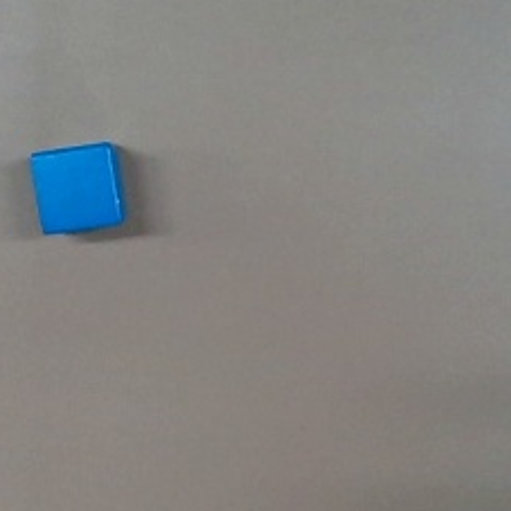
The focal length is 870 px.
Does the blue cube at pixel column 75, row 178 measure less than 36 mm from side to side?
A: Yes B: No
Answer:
B
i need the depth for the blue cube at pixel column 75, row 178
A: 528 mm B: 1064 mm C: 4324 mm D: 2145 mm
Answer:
A
